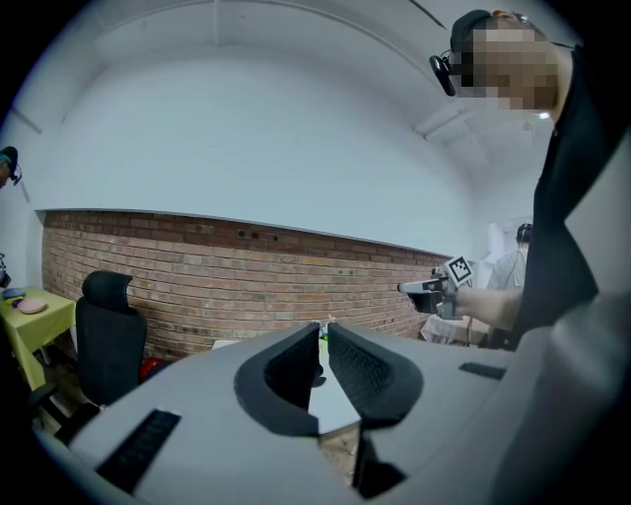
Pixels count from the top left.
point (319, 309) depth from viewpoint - 94.4 cm
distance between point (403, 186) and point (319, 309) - 117.5 cm
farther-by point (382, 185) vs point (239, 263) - 21.3 cm
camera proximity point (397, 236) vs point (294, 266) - point (294, 266)
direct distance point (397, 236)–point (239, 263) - 109.2 cm
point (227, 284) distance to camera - 74.9 cm
